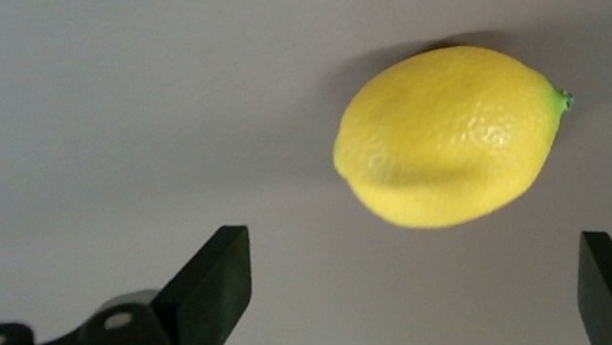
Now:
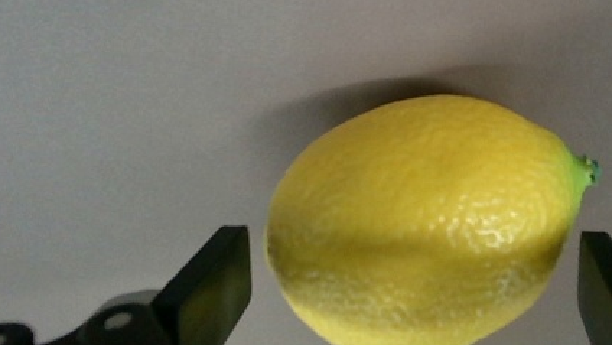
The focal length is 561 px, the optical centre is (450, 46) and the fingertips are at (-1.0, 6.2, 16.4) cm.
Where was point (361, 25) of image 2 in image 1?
[403, 0]
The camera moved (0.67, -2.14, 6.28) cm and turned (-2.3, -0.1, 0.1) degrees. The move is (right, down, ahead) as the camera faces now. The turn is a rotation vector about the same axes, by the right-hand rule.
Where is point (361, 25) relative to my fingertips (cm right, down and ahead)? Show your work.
Same point in image 1: (403, 0)
Lens distortion: small
Corrected for the turn = (403, 0) rotated by (2.3, 0.1, -0.1) degrees = (404, -23)
Parallax in y = -23 - 25 = -48 px
Pixels from centre = -23 - 46 = -69 px
Depth = (focal length * move down - pixels from centre * move ahead) / parallax = (561 * (-2.14) - (-69) * 6.28) / (-48) = (-1200.54 - (-433.32)) / (-48) = -767.22 / (-48) = 16.0 cm
Right of the camera = (x - centre x) * depth / focal length = (361 - 450) * 16.0 / 561 = -2.5 cm
Down from the camera = (y - centre y) * depth / focal length = (25 - 46) * 16.0 / 561 = -0.6 cm
From the fingertips = (right, down, depth) - fingertips = (-2.5, -0.6, 16.0) - (-1.0, 6.2, 16.4) = (-1.5, -6.8, -0.4) cm
Would closing now pinch that exact spot? no
